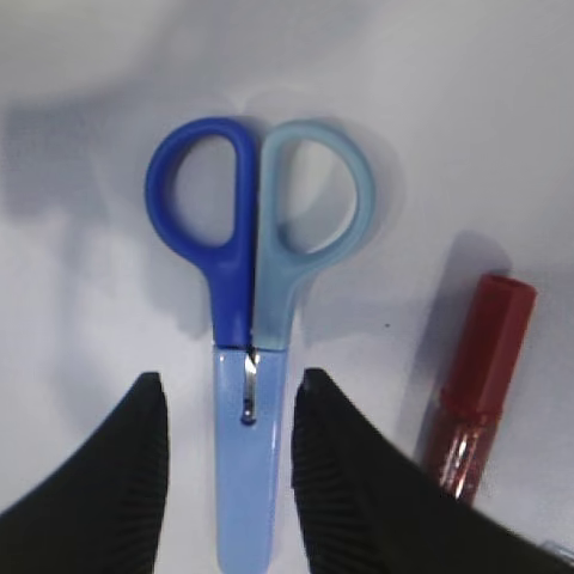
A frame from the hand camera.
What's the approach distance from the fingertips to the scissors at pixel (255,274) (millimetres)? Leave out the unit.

26

